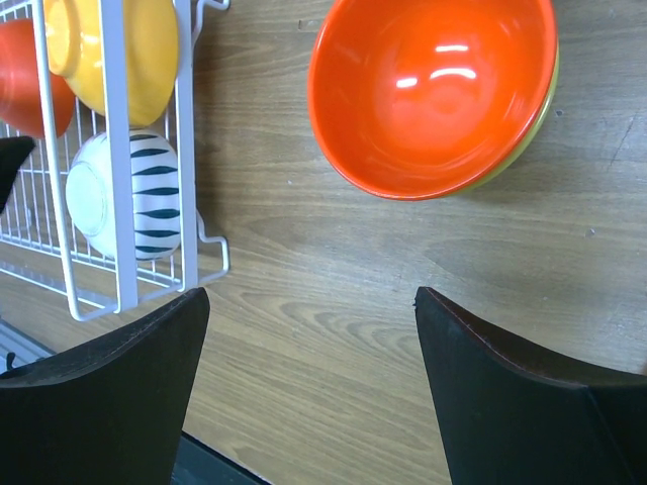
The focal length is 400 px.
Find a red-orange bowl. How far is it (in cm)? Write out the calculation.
Pixel: (428, 90)
Endpoints: (308, 100), (544, 100)
Size in pixels = 544 - 308 = 236 px
Real size ≈ 10.7 cm
Depth = focal length × real size / size in pixels = 400 × 10.7 / 236 = 18.1 cm
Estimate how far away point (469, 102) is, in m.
0.187
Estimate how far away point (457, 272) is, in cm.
25.5
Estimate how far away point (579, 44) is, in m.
0.203
